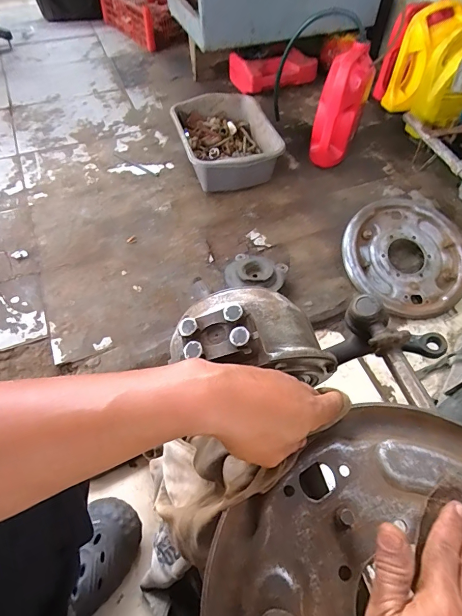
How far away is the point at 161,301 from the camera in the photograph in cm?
83.2

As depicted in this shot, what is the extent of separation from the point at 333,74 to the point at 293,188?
0.279m

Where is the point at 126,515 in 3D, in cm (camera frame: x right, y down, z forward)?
(-15.8, 31.3, 56.7)

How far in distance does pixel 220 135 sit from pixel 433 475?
96.2 centimetres

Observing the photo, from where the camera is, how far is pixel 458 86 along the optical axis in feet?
2.907

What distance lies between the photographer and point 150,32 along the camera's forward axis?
1.345 meters

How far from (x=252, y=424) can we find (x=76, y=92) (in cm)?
136.6

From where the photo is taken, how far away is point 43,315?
31.33 inches

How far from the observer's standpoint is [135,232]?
3.117 ft

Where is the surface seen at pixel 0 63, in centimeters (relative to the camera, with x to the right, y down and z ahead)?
(-77.2, -82.0, 126.0)

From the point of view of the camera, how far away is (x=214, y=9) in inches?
37.60

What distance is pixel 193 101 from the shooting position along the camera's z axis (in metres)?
1.041

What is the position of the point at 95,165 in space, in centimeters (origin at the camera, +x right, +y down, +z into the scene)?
(-38.8, -40.8, 107.5)

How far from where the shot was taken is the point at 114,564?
0.533 meters

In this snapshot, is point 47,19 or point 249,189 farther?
point 47,19

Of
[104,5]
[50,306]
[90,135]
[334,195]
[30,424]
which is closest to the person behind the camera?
[30,424]

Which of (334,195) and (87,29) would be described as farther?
(87,29)

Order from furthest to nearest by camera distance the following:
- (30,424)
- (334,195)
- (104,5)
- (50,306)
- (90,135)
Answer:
(104,5), (90,135), (334,195), (50,306), (30,424)

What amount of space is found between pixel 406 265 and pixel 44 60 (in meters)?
1.361

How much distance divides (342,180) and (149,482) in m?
0.899

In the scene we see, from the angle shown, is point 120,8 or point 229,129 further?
point 120,8

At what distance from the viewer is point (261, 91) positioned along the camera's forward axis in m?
1.217

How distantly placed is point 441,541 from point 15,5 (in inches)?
76.63
